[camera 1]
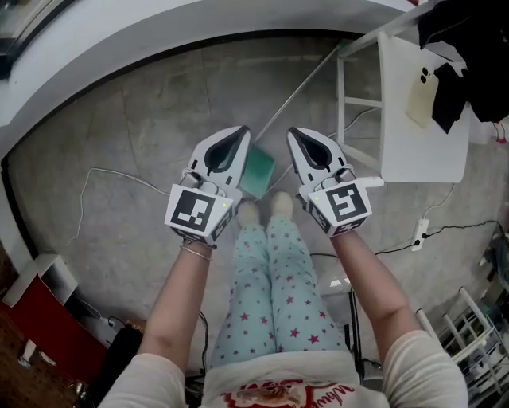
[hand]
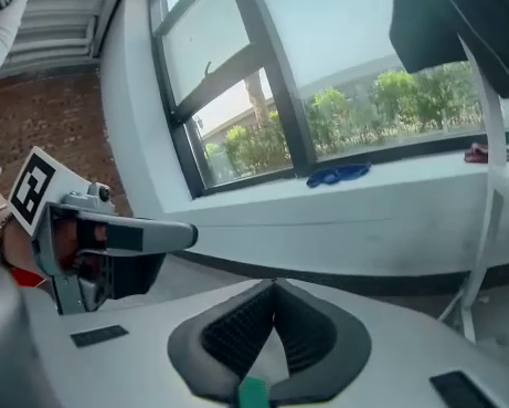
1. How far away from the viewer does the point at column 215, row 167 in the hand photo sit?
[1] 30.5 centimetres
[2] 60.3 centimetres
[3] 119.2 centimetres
[3]
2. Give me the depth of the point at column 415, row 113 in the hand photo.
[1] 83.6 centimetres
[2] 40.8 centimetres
[2]
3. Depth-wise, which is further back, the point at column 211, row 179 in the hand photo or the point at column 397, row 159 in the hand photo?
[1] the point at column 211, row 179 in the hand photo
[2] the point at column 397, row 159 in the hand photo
[1]
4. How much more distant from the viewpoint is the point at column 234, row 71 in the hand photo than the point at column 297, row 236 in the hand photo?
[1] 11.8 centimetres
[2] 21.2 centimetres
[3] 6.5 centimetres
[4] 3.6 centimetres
[2]
